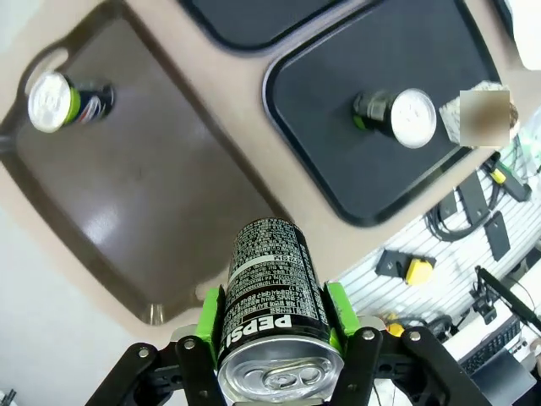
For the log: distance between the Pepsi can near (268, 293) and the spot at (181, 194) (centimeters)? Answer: About 29.9 cm apart.
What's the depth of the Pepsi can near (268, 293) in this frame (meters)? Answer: Somewhere near 0.117 m.
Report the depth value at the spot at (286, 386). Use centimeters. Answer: About 9.9 cm.
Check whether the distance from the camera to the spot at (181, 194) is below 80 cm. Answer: yes
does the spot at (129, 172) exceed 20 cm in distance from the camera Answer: yes
